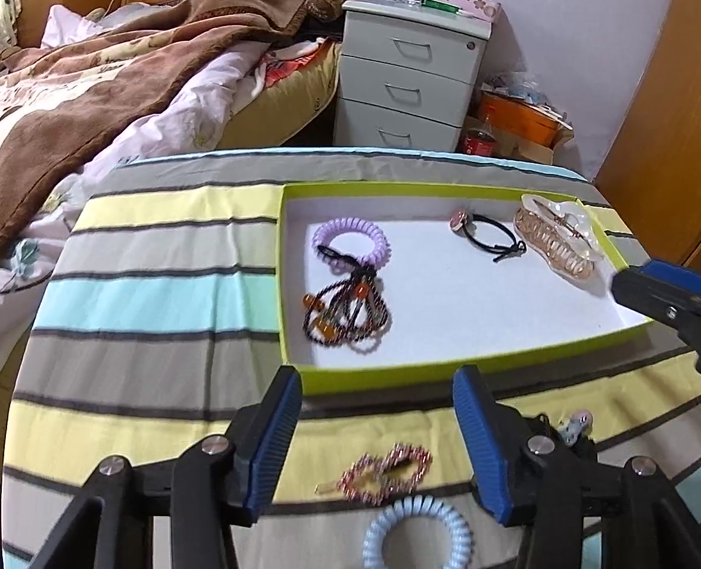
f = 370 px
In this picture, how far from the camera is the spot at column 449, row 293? 24.8 centimeters.
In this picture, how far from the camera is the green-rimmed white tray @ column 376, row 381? 18.6 centimeters.
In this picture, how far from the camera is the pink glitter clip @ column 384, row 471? 16.6 centimeters.
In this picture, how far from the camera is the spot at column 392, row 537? 14.7 centimeters.
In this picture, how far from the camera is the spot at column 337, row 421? 18.6 centimeters.
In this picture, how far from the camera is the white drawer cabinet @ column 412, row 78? 88.2 centimeters.
